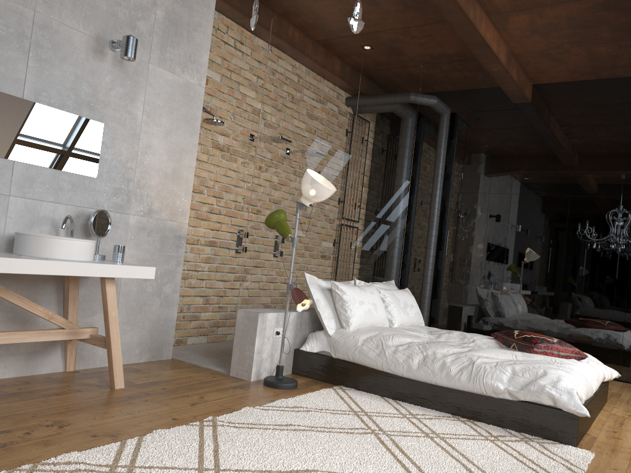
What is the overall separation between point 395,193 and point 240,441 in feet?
13.3

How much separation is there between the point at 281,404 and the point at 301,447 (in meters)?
0.72

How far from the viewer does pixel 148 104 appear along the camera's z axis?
405 cm

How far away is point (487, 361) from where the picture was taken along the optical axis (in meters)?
3.70

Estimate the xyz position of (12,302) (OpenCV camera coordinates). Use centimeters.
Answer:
(-169, 37, 305)

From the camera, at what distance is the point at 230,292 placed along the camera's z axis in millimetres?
5563

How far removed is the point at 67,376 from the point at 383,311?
2508 mm

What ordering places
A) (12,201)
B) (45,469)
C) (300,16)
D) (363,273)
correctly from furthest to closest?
(363,273)
(300,16)
(12,201)
(45,469)

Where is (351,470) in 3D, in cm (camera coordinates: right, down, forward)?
(16, 105, 245)

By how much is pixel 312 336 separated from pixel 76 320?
1724 mm

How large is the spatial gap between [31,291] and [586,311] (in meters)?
5.55

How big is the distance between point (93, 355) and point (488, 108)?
5.50m

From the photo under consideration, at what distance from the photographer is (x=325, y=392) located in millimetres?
3838

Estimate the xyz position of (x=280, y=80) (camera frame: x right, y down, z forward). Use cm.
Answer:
(-28, -123, 432)

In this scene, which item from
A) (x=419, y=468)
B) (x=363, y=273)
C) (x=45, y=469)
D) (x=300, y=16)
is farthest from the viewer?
(x=363, y=273)

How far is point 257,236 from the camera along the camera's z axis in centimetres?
422

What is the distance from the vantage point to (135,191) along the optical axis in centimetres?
401

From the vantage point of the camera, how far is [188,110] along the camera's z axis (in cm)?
437

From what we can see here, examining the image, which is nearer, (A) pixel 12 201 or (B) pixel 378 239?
(A) pixel 12 201

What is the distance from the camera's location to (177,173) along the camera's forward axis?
432 centimetres

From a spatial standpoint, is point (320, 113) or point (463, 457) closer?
point (463, 457)

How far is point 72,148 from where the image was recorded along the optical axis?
11.7ft
